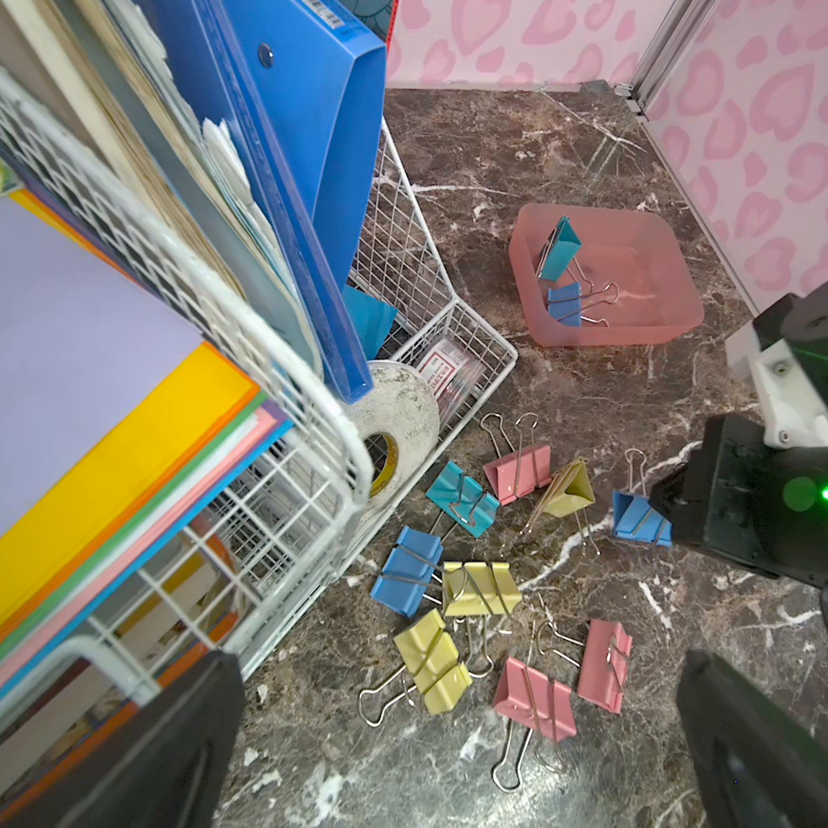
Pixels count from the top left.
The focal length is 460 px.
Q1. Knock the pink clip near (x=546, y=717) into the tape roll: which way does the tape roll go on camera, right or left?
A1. Left

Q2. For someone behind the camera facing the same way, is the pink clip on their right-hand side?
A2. Yes

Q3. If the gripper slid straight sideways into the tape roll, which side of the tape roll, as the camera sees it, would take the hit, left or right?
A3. Right

